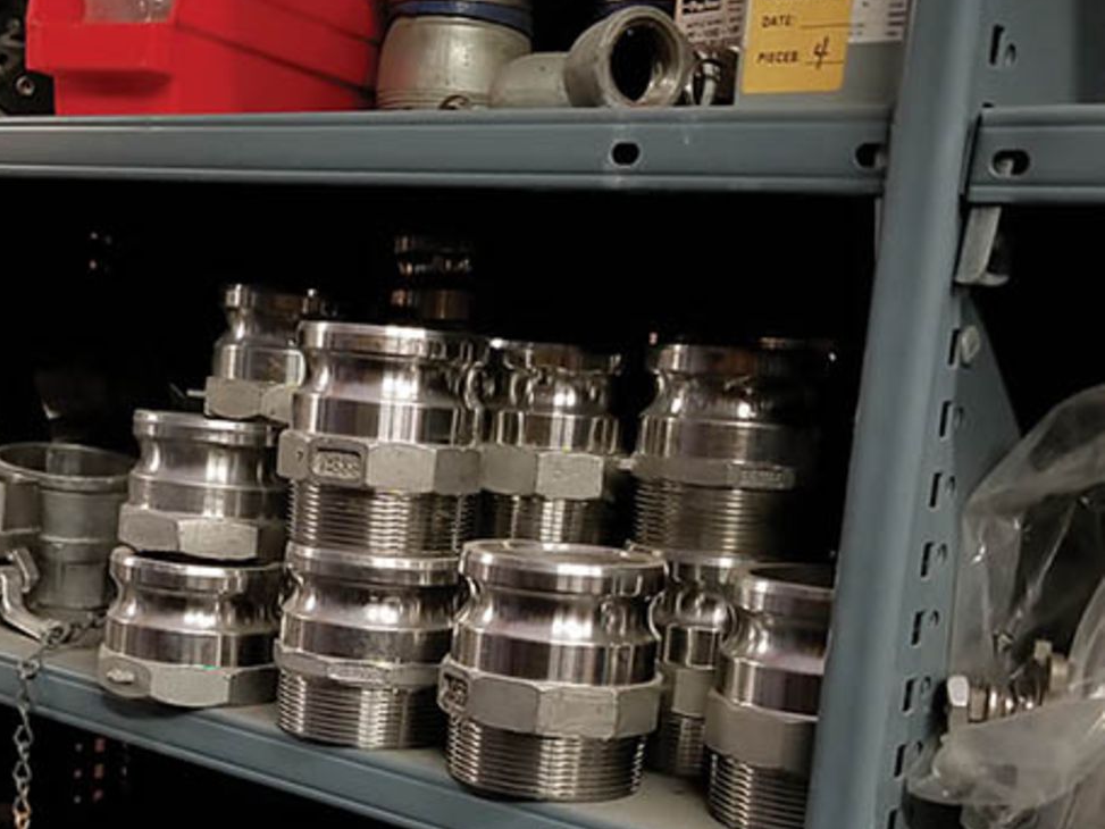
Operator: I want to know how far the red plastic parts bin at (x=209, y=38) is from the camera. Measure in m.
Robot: 1.68
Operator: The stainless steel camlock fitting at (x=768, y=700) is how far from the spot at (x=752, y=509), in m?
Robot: 0.19
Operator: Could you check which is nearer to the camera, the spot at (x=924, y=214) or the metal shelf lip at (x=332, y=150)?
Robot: spot at (x=924, y=214)
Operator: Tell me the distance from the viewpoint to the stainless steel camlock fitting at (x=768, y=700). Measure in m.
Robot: 1.44
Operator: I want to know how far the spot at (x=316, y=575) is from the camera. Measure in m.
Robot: 1.63
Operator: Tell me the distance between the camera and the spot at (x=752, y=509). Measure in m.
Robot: 1.58
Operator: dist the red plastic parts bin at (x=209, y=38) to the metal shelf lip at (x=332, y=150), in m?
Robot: 0.20
